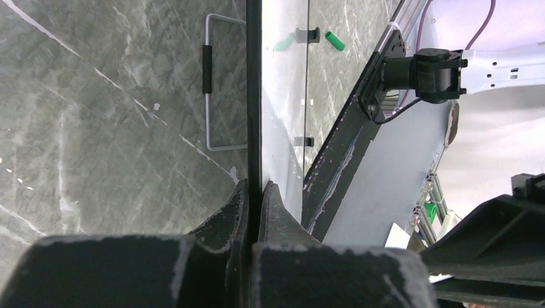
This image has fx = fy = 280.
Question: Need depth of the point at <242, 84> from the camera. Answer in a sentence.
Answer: The distance from the camera to the point at <242, 84> comes out to 34.8 cm.

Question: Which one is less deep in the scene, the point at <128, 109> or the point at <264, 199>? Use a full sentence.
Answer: Between the point at <128, 109> and the point at <264, 199>, the one more in the foreground is the point at <264, 199>.

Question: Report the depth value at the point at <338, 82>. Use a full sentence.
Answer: From the viewpoint of this photo, the point at <338, 82> is 48.2 cm away.

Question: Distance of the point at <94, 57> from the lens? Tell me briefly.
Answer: The point at <94, 57> is at a depth of 23.9 cm.

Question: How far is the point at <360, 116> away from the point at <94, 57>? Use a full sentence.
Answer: The direct distance between the point at <360, 116> and the point at <94, 57> works out to 45.0 cm.

